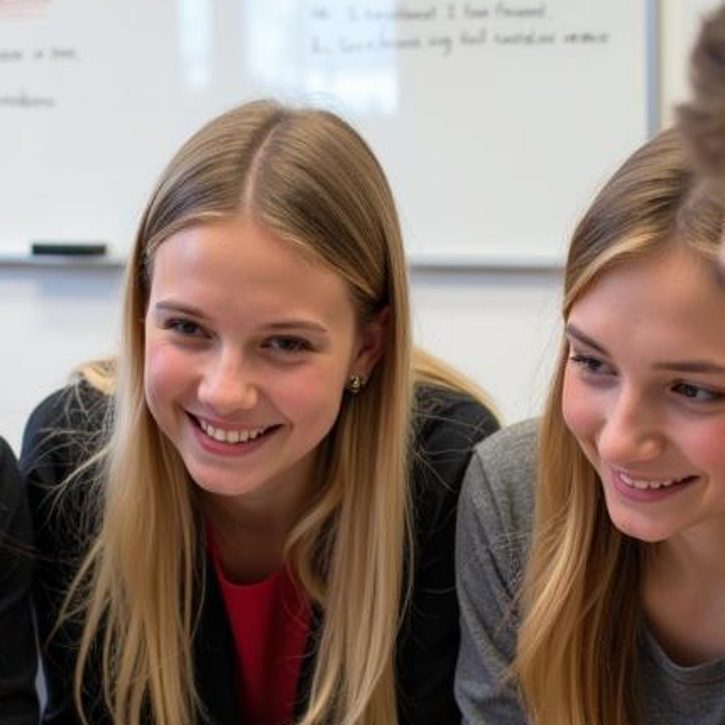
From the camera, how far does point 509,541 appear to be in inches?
72.5

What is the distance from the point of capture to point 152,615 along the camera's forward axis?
77.4 inches

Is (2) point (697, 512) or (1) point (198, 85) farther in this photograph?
(1) point (198, 85)

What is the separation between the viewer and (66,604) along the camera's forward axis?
200 centimetres

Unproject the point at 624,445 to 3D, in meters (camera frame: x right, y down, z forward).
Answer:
(0.20, 0.06, 1.61)

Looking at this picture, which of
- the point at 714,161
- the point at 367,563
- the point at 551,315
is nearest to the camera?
the point at 714,161

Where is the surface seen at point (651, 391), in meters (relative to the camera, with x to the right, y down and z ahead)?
(0.22, 0.02, 1.62)

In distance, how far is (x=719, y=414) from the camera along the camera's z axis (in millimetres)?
1605

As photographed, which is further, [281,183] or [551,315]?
[551,315]

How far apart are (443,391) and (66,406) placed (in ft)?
1.28

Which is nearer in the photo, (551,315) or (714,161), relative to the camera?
(714,161)

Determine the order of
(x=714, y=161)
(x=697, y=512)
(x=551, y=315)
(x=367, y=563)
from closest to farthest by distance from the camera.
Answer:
1. (x=714, y=161)
2. (x=697, y=512)
3. (x=367, y=563)
4. (x=551, y=315)

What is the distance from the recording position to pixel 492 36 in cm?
372

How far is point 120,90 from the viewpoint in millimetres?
4089

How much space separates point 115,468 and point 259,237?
27 cm

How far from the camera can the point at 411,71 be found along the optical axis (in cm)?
380

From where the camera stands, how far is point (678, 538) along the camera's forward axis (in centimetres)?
177

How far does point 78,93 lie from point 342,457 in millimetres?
2232

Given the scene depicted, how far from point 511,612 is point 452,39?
209cm

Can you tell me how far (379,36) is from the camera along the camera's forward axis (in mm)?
3823

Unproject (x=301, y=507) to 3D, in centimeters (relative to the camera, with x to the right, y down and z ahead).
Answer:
(-6, 14, 208)

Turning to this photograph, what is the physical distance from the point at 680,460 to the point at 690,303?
119 millimetres

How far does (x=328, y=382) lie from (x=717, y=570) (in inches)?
17.1
